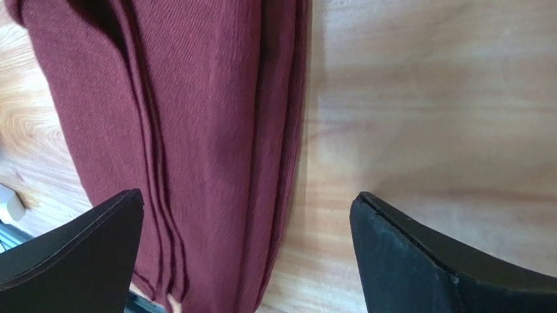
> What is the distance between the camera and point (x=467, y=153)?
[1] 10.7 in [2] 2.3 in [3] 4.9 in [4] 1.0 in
[3]
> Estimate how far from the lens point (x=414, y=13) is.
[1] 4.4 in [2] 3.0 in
[1]
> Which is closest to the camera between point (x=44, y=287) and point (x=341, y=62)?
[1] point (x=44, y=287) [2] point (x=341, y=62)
[1]
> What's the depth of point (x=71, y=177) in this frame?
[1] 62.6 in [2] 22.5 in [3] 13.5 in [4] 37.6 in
[3]
